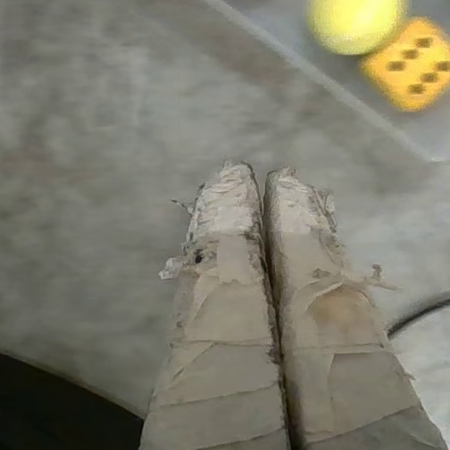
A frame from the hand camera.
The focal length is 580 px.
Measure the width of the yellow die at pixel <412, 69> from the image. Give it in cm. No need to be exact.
5 cm
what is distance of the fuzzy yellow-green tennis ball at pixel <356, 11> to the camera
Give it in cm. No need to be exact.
37 cm
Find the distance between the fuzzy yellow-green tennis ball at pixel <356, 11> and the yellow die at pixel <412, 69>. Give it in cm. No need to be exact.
6 cm
